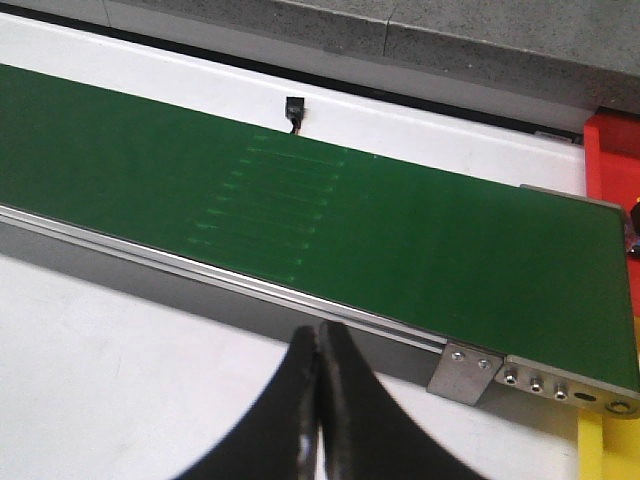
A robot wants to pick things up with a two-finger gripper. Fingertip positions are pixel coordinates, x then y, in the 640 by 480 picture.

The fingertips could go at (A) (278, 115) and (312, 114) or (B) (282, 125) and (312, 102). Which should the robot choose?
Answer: A

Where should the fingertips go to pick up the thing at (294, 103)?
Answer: [[276, 114], [313, 114]]

